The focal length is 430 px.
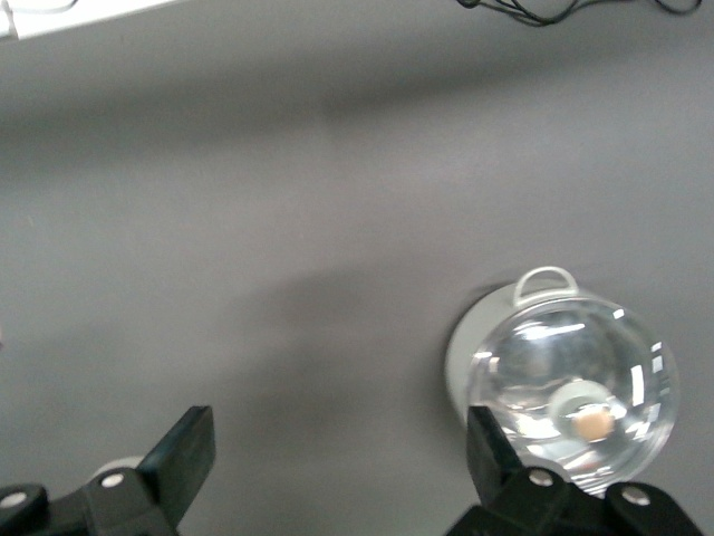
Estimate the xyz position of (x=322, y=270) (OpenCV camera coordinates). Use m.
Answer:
(-0.053, 0.002, 0.614)

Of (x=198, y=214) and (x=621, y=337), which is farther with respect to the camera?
(x=198, y=214)

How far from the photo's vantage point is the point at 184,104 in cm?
59.3

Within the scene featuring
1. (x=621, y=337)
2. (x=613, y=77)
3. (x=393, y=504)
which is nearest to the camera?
(x=621, y=337)

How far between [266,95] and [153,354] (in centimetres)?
40.8

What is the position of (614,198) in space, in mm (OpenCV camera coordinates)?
(351, -99, 592)

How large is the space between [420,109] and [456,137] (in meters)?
0.063

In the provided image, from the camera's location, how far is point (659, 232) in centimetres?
59.6

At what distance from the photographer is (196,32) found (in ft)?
1.909

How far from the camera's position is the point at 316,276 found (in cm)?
61.6

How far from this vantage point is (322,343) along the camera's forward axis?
628mm

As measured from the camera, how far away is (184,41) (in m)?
0.584

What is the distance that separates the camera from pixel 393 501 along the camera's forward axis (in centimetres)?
65.7

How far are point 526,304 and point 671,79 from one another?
0.377 m

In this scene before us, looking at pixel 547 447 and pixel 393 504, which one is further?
pixel 393 504

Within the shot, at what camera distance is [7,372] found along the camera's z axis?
64.9 centimetres

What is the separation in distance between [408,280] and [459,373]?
5.85 inches

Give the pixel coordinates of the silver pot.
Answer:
(565, 379)
